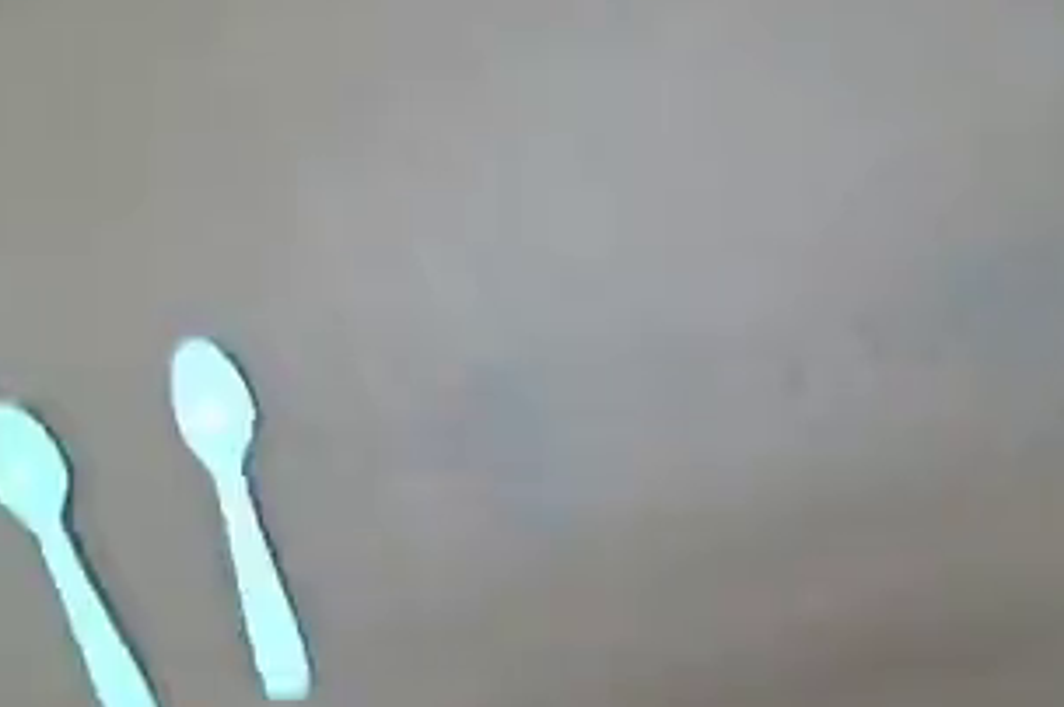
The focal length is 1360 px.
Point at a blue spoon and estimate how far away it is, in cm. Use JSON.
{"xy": [239, 512], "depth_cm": 57.9}
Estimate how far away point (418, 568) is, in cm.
57.8
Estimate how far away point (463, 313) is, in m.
0.567
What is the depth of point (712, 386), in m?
0.565
